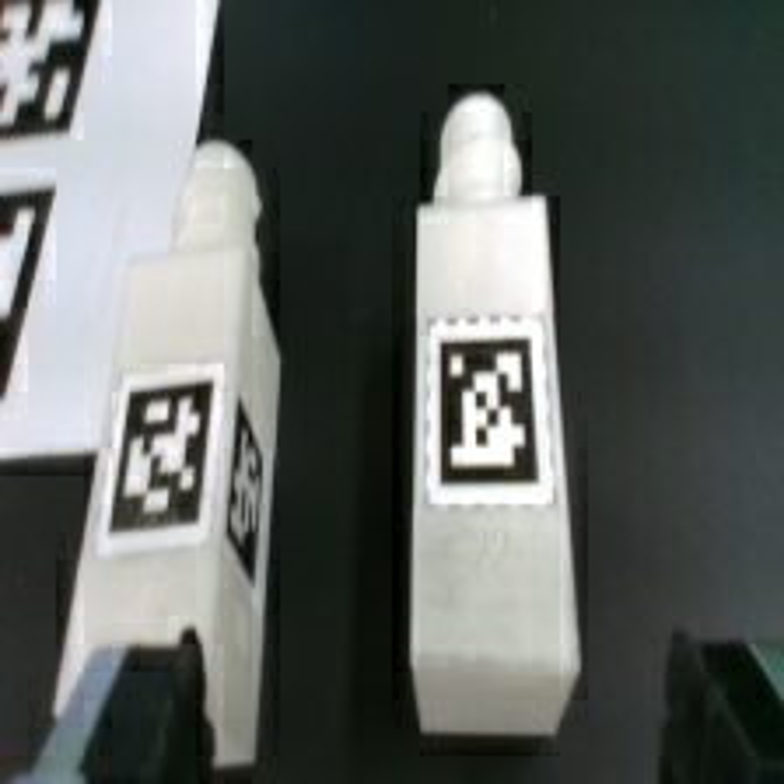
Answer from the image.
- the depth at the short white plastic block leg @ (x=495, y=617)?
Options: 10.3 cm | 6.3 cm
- 10.3 cm
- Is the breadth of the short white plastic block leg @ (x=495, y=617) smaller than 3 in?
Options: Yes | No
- Yes
